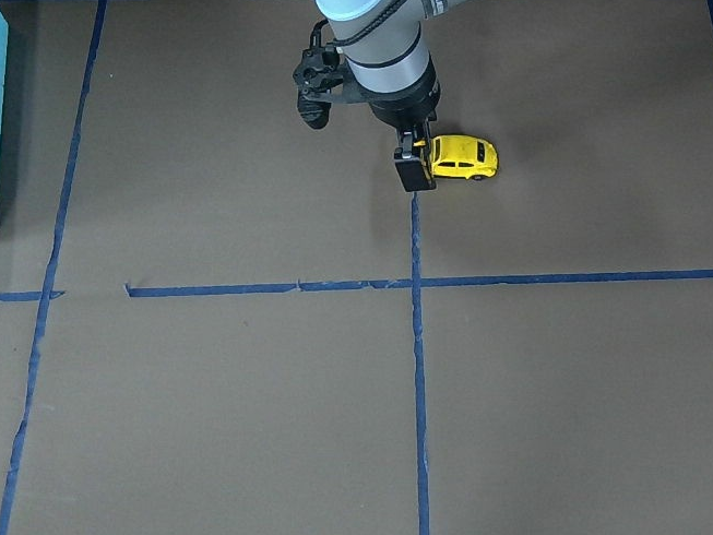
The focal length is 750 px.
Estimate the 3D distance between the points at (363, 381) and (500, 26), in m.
0.479
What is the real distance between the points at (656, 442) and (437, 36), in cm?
54.8
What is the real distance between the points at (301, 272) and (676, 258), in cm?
42.1
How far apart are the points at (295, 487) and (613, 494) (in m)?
0.316
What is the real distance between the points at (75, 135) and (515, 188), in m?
0.521
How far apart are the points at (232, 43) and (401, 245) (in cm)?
34.9
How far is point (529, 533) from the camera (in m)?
0.733
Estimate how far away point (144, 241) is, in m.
0.842
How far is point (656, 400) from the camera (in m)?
0.792
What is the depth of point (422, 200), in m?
0.875
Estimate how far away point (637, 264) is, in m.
0.851
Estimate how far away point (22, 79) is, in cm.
92.0
